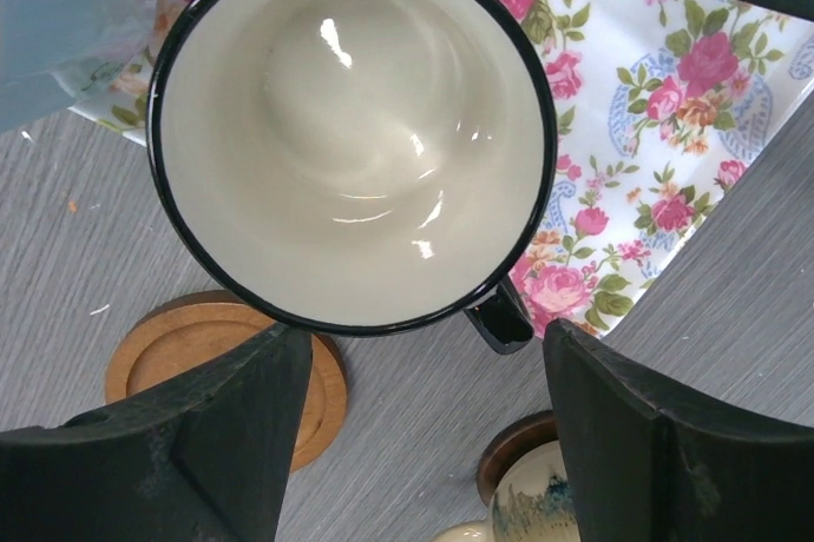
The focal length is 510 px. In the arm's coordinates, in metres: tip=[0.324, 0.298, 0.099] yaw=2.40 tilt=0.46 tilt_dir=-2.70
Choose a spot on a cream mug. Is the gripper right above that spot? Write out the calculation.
Cream mug: pixel (353, 132)
Going straight down, the gripper lands at: (393, 224)
Offset right in the picture ≈ -0.016 m
Offset up in the picture ≈ 0.049 m
Picture right, in the arm's axes = (cos(yaw), sin(yaw)) = (cos(2.40), sin(2.40)) = (-0.737, 0.675)
Picture up, in the arm's axes = (-sin(yaw), cos(yaw)) = (-0.675, -0.737)
Move = offset right × picture right + offset up × picture up = -0.016 × (-0.737, 0.675) + 0.049 × (-0.675, -0.737) = (-0.021, -0.047) m
Goal = tip + move = (0.324, 0.298) + (-0.021, -0.047) = (0.303, 0.251) m
Distance to move = √((-0.021)² + (-0.047)²) = 0.051 m
Lined up (within 0.02 m)? 0.051 ≥ 0.02, so no
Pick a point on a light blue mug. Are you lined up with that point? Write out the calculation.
Light blue mug: pixel (44, 35)
Going straight down, the gripper lands at: (393, 224)
Offset right in the picture ≈ -0.073 m
Offset up in the picture ≈ 0.078 m
Picture right, in the arm's axes = (cos(yaw), sin(yaw)) = (cos(2.40), sin(2.40)) = (-0.737, 0.675)
Picture up, in the arm's axes = (-sin(yaw), cos(yaw)) = (-0.675, -0.737)
Move = offset right × picture right + offset up × picture up = -0.073 × (-0.737, 0.675) + 0.078 × (-0.675, -0.737) = (0.001, -0.107) m
Goal = tip + move = (0.324, 0.298) + (0.001, -0.107) = (0.325, 0.191) m
Distance to move = √(0.001² + (-0.107)²) = 0.107 m
Lined up (within 0.02 m)? 0.107 ≥ 0.02, so no
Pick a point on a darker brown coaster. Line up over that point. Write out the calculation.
Darker brown coaster: pixel (531, 433)
Going straight down, the gripper lands at: (393, 224)
Offset right in the picture ≈ 0.071 m
Offset up in the picture ≈ -0.125 m
Picture right, in the arm's axes = (cos(yaw), sin(yaw)) = (cos(2.40), sin(2.40)) = (-0.737, 0.675)
Picture up, in the arm's axes = (-sin(yaw), cos(yaw)) = (-0.675, -0.737)
Move = offset right × picture right + offset up × picture up = 0.071 × (-0.737, 0.675) + (-0.125) × (-0.675, -0.737) = (0.032, 0.140) m
Goal = tip + move = (0.324, 0.298) + (0.032, 0.140) = (0.356, 0.438) m
Distance to move = √(0.032² + 0.140²) = 0.144 m
Lined up before the move (within 0.02 m)? 0.144 ≥ 0.02, so no
